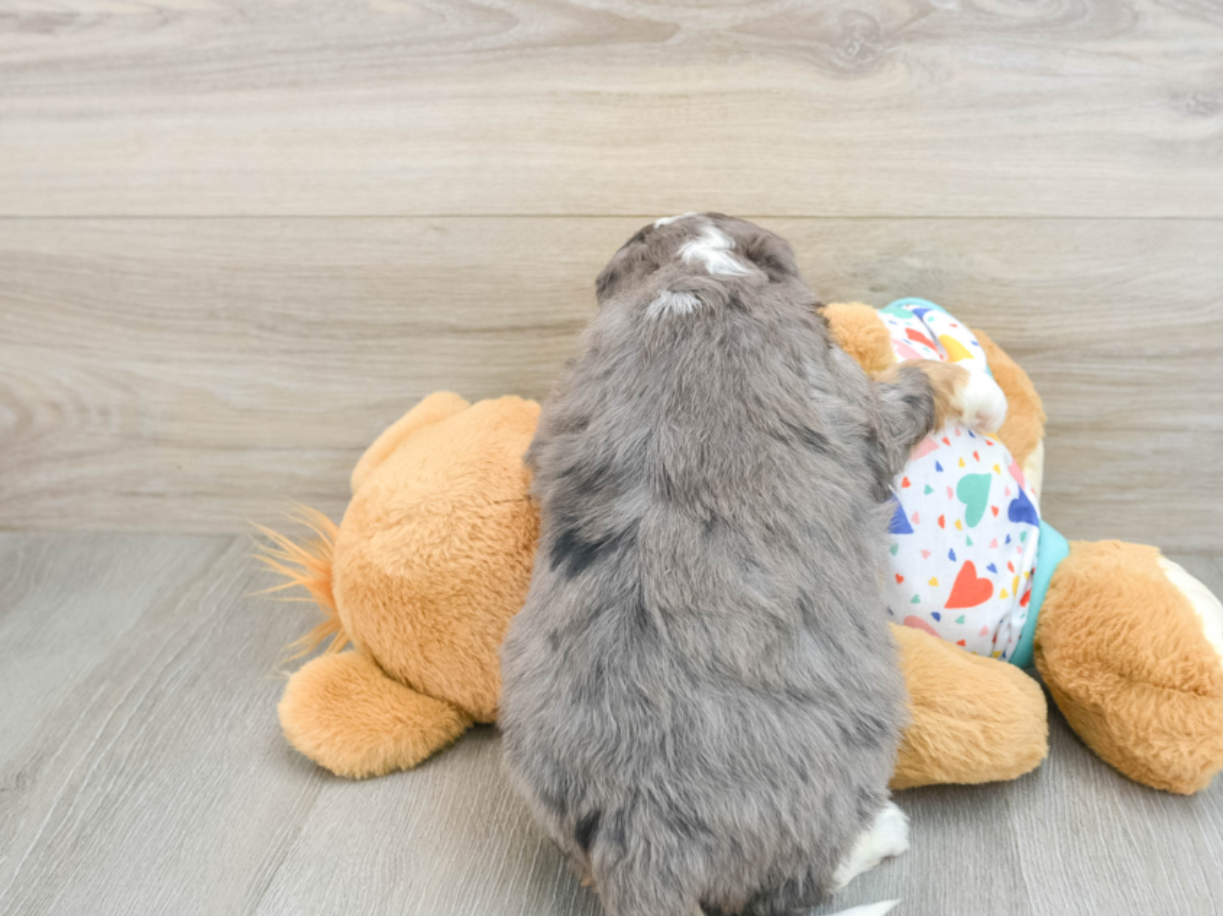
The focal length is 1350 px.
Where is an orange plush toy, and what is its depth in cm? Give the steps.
Position in the image: (475, 581)
Endpoints: (265, 559), (1220, 667)
Size in the image = sqrt((1220 - 265)^2 + (667 - 559)^2) = 961 px
True size: about 42.0 cm
Depth = focal length * true size / size in the image = 1350 * 42.0 / 961 = 59.0 cm
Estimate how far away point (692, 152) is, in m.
0.652
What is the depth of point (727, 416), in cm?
50.4
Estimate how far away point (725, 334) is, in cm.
51.5
